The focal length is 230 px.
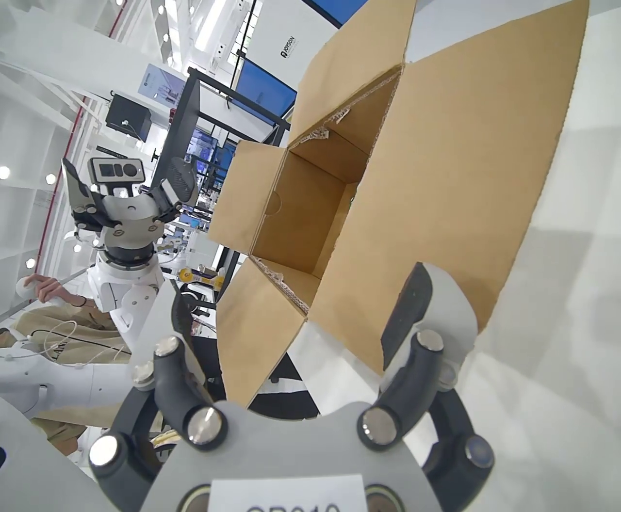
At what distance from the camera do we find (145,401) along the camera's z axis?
6.8 centimetres

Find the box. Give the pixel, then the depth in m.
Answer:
[437,145], 0.155 m

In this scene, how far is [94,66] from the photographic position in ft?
8.616

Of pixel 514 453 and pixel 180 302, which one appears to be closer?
pixel 180 302

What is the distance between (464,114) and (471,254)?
91 mm

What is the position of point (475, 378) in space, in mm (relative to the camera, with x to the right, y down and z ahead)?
(167, 127, 216)

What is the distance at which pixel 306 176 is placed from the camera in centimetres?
49.4

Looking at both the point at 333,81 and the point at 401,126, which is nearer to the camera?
the point at 401,126

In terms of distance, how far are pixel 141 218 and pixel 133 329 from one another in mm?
205

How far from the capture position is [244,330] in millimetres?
298

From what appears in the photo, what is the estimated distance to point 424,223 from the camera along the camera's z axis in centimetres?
15.3

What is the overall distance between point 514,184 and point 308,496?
155 mm

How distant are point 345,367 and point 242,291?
207mm

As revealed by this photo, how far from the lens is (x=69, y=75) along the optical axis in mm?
2590

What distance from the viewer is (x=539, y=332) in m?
0.183

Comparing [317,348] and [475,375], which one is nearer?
[475,375]

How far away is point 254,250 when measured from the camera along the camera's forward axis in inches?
18.75

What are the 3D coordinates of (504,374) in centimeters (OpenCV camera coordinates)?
(18.2, 11.4, 19.7)
